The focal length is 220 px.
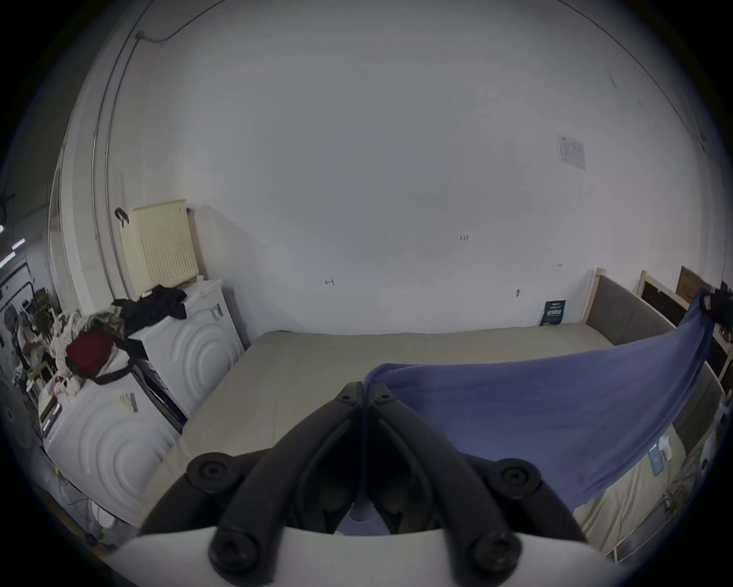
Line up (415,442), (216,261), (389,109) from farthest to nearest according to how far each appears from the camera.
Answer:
(216,261)
(389,109)
(415,442)

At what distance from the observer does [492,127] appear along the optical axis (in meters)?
0.668

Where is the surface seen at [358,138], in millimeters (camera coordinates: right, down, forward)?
(-35, -671, 775)

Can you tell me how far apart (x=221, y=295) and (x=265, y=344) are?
367 mm

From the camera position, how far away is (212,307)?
3.034 feet

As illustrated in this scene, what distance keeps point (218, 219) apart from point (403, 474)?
1345 millimetres

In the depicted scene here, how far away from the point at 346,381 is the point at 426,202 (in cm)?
80.7

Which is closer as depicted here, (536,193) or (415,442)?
(415,442)

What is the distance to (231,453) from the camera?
0.478 m

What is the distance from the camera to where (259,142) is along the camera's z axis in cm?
80.5

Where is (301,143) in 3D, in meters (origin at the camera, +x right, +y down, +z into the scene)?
(-0.299, -0.686, 0.801)

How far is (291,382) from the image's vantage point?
786 millimetres

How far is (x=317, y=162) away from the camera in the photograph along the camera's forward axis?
0.836m

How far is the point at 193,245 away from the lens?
3.508 feet

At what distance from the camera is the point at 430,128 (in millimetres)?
721

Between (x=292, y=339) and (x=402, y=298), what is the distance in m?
0.602

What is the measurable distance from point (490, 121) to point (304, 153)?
0.861 meters

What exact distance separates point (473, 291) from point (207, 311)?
1.328 meters

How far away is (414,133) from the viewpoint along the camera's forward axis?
74.1 centimetres

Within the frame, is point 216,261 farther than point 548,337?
Yes

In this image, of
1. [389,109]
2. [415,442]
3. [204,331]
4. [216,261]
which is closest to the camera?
[415,442]

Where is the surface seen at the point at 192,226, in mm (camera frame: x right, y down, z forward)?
(-1084, -423, 1019)
